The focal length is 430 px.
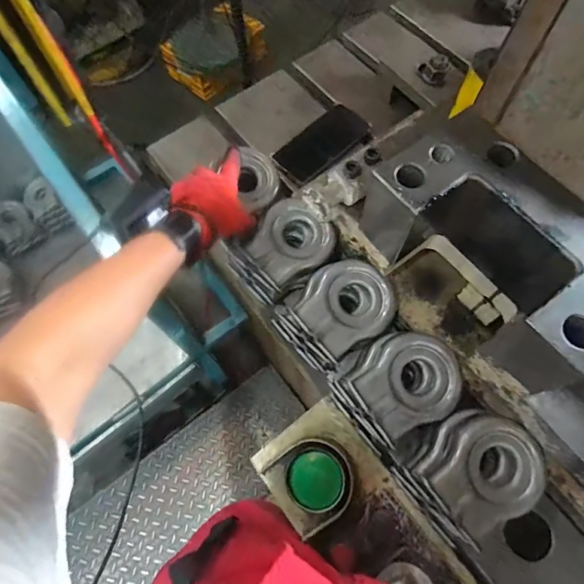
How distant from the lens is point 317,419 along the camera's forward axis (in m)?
0.556

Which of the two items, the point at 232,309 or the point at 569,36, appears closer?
the point at 569,36

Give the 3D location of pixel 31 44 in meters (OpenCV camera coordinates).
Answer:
(-0.340, -0.324, 0.541)

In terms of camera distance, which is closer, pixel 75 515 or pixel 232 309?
pixel 232 309

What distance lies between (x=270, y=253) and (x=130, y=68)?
6.887ft

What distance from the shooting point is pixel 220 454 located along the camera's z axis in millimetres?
1228

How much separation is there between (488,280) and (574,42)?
32.0 centimetres

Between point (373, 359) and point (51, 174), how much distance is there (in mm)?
620

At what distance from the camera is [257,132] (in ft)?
2.324

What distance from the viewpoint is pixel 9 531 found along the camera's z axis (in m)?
0.188

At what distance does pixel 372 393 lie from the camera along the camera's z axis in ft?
1.553

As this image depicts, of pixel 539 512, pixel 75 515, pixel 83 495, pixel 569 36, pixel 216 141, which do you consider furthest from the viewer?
pixel 83 495

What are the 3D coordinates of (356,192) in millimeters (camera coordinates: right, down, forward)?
(71, -110, 472)

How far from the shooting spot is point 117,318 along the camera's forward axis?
35.6cm

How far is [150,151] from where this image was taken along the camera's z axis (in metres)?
0.697

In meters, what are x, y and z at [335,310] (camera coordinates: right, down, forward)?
(0.051, 0.022, 0.514)

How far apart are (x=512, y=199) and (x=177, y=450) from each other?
112.5cm

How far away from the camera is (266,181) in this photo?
0.566 metres

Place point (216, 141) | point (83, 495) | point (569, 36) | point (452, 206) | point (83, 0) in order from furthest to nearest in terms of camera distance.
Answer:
point (83, 0) → point (83, 495) → point (216, 141) → point (452, 206) → point (569, 36)

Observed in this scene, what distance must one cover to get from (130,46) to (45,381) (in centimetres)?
227.4

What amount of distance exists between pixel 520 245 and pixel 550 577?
35.9cm

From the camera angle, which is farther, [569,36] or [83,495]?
[83,495]

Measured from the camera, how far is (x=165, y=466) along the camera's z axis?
1.208m
